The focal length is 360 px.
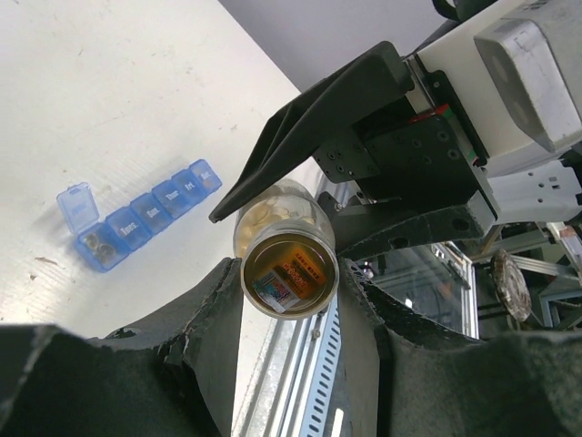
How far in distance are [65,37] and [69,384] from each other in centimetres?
45.3

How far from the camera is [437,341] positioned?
32mm

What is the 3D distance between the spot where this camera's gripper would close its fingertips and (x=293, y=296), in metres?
0.01

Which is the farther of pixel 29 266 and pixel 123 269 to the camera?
pixel 123 269

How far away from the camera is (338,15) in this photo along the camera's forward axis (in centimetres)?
58.6

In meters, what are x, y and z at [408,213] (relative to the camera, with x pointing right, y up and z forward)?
(0.059, 0.004, 0.180)

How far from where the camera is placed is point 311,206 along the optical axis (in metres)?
0.17

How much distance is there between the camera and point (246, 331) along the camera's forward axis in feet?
0.28

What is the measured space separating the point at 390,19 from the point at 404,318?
24.25 inches

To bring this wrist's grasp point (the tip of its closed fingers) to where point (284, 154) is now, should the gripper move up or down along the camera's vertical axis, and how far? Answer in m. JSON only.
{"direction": "up", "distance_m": 0.051}

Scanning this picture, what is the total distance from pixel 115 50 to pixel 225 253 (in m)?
0.27

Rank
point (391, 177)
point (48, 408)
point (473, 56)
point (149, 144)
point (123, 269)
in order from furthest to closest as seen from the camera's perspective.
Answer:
point (149, 144)
point (123, 269)
point (391, 177)
point (473, 56)
point (48, 408)

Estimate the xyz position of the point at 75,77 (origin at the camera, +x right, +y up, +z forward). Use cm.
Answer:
(-22.1, 14.8, 36.2)

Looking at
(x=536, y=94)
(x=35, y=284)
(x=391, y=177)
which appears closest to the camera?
(x=536, y=94)

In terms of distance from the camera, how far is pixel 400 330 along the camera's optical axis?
7.6cm

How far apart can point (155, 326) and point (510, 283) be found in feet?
6.36

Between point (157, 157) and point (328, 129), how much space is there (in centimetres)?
28.9

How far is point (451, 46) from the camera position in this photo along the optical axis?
0.468 ft

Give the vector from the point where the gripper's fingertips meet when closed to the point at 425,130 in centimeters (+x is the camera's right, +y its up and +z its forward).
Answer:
(6.0, 5.9, 1.0)

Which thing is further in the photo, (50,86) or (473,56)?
(50,86)

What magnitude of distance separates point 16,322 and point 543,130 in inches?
13.51

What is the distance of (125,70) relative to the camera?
1.333 ft

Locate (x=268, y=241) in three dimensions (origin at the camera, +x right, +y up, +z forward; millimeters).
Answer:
(-9, -7, 136)

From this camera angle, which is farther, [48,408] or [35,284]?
[35,284]

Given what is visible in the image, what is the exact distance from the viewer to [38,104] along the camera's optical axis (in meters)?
0.33

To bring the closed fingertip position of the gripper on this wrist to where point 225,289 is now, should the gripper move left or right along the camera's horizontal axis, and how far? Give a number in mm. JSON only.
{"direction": "left", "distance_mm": 19}

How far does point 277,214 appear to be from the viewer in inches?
6.54
